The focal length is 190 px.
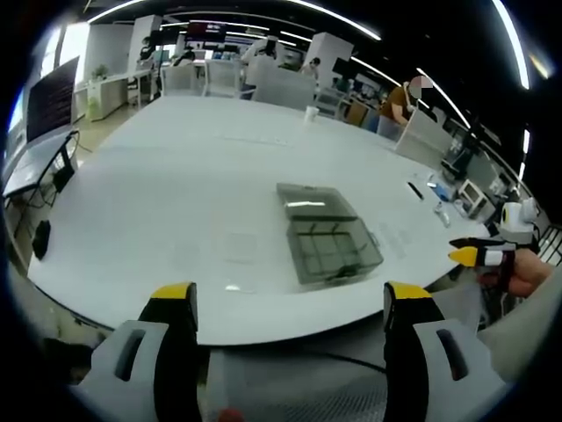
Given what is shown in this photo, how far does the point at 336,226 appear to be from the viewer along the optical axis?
15.07 inches

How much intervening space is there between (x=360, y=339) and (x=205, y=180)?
0.454 m

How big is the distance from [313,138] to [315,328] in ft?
2.408

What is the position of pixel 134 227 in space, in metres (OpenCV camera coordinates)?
(-0.290, 0.044, 0.257)

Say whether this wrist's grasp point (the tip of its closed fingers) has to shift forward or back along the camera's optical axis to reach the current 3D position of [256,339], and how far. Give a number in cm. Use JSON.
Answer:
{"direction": "forward", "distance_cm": 7.8}

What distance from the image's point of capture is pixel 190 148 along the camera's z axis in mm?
485

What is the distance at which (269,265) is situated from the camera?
0.299 m

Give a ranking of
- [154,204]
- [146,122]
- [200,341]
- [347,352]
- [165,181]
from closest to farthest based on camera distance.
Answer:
[200,341]
[347,352]
[154,204]
[165,181]
[146,122]

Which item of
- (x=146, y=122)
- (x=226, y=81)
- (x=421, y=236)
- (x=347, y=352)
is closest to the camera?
(x=347, y=352)

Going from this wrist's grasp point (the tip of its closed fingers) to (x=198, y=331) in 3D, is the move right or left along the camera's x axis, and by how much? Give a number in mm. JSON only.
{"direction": "left", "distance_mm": 120}

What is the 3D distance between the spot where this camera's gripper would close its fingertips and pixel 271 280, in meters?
0.173

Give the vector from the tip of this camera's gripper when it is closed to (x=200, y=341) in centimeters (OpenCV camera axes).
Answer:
(-11.5, 13.2, 5.1)

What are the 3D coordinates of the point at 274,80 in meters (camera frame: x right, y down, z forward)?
(-0.105, -0.855, 1.090)

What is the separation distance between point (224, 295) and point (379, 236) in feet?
1.255

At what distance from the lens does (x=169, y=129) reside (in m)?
0.540

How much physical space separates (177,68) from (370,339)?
8.280 feet

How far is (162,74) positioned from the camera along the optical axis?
55.34 inches

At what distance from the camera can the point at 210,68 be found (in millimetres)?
1459

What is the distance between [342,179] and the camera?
22.83 inches

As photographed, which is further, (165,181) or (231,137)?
(231,137)

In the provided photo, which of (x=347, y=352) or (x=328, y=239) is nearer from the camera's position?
(x=347, y=352)

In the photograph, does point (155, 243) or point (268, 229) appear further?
point (268, 229)

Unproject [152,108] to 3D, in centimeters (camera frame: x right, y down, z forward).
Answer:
(-70.4, -48.7, 66.7)

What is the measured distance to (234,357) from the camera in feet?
0.569

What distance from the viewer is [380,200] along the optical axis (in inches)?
21.92

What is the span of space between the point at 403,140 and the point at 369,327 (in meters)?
1.208

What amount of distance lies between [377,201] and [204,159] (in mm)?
530
